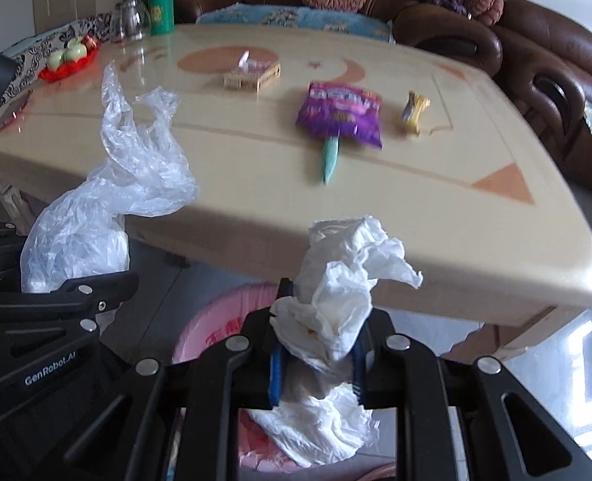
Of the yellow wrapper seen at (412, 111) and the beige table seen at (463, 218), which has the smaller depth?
the beige table
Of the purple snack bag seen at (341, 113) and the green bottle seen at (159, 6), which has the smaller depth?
the purple snack bag
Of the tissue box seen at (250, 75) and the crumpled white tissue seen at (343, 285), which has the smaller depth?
the crumpled white tissue
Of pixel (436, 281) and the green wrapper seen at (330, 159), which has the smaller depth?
pixel (436, 281)
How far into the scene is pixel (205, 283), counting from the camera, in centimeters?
72.1 centimeters
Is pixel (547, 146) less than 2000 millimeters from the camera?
yes
